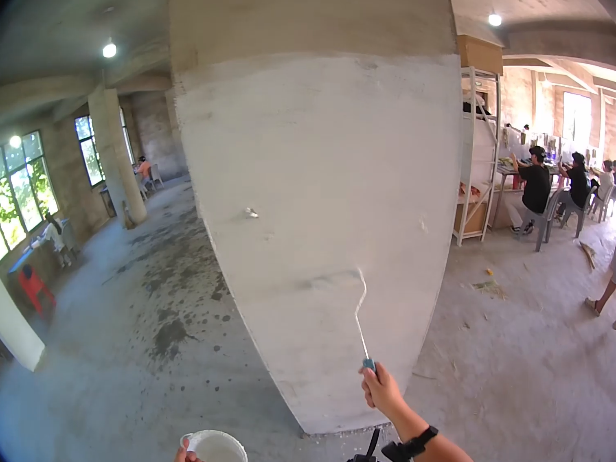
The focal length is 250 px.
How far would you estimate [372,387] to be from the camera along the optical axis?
0.387 m

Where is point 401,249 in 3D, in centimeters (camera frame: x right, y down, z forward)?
(19.6, 3.7, 49.8)

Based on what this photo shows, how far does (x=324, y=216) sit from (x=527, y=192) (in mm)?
3108

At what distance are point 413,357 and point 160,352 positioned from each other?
79.63 inches

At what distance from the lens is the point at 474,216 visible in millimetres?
2412

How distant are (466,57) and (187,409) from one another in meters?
3.718

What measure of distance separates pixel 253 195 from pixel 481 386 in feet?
5.604

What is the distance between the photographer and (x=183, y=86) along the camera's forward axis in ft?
1.036

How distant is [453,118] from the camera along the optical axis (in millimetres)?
369

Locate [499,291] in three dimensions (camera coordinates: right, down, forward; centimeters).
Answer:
(179.4, 55.8, 179.6)

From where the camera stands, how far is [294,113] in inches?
14.30

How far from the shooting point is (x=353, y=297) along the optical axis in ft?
1.804

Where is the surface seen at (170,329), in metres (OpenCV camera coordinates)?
(-1.276, 0.889, 1.927)

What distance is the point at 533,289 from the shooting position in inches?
67.25

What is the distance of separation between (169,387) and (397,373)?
5.430 feet

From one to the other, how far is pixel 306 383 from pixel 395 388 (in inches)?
17.81

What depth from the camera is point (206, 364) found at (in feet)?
5.325

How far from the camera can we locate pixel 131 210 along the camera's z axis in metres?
3.968
